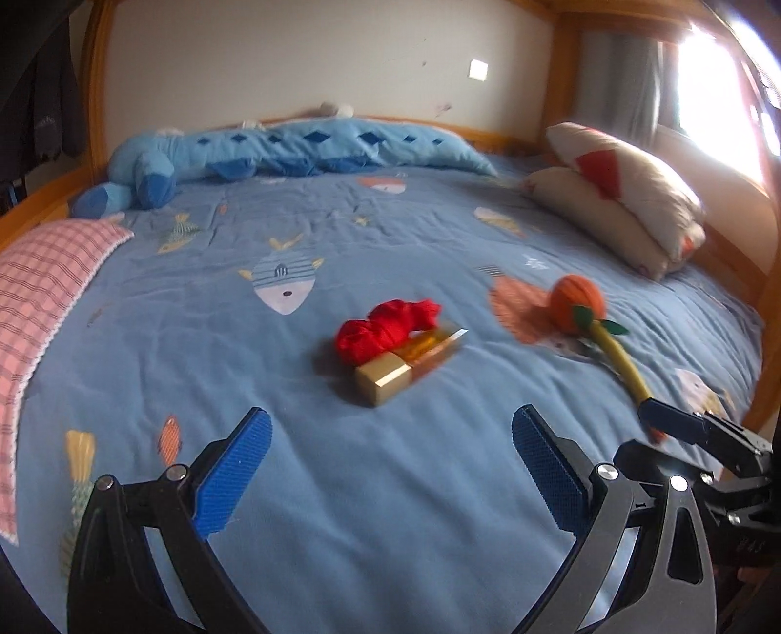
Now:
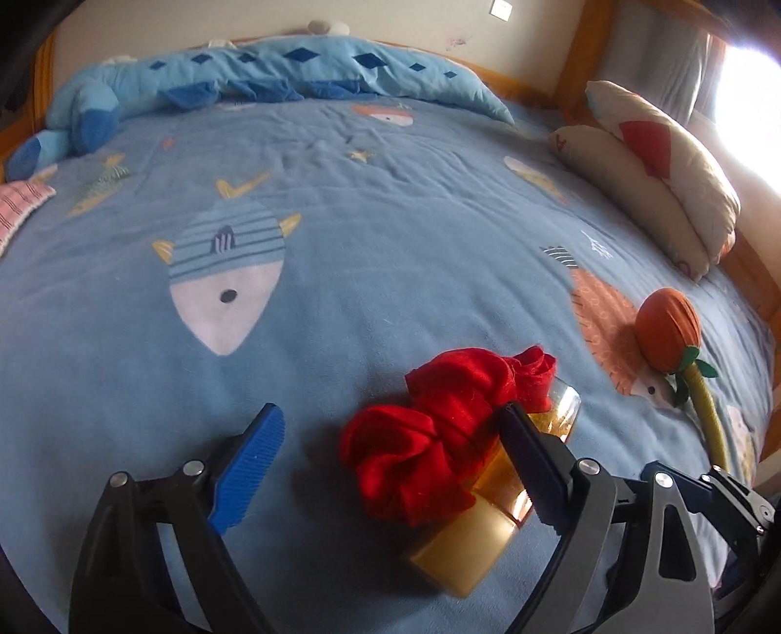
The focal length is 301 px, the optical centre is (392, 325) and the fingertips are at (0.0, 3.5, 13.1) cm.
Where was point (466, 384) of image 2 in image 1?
[388, 313]
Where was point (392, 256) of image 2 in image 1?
[374, 275]
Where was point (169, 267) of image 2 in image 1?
[252, 282]
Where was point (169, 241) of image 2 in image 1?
[248, 270]
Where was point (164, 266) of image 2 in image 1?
[248, 281]
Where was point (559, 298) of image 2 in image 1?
[477, 291]
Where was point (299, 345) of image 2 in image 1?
[323, 311]
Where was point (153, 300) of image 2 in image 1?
[245, 295]
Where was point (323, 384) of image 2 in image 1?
[332, 324]
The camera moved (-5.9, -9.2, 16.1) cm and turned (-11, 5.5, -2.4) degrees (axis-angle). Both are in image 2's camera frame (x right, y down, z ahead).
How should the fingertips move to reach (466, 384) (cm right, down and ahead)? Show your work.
In image 1: (388, 313)
Lens distortion: small
Corrected for the turn = (388, 313) rotated by (11, -5.5, 2.4) degrees = (360, 253)
Parallax in y = 253 - 384 = -131 px
Pixels from centre = 253 - 325 = -72 px
Depth = (focal length * move down - pixels from centre * move ahead) / parallax = (301 * (-9.2) - (-72) * 16.1) / (-131) = (-2769.2 - (-1159.2)) / (-131) = -1610 / (-131) = 12.3 cm
Right of the camera ~ 3.2 cm
Down from the camera ~ 2.5 cm
Offset = (right, down, depth) - fingertips = (3.2, 2.5, 12.3) - (0.0, 3.5, 13.1) = (3.2, -1.0, -0.8) cm
If I closed now, would that point be between the fingertips? maybe
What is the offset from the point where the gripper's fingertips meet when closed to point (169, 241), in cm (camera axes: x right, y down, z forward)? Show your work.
In image 1: (248, 270)
Lens distortion: too large to triangulate
Estimated depth ~ 18.3 cm
Right of the camera ~ -17.6 cm
Down from the camera ~ -6.7 cm
Offset = (right, down, depth) - fingertips = (-17.6, -6.7, 18.3) - (0.0, 3.5, 13.1) = (-17.6, -10.2, 5.2) cm
If I closed now, would that point be between the fingertips? no
